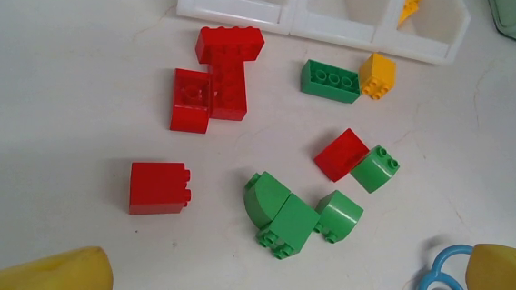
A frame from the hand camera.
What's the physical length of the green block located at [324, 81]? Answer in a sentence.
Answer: From one end to the other, the green block located at [324, 81] is roughly 0.068 metres.
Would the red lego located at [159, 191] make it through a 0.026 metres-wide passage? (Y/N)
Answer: N
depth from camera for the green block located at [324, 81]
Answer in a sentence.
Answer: The green block located at [324, 81] is at a depth of 0.391 metres.
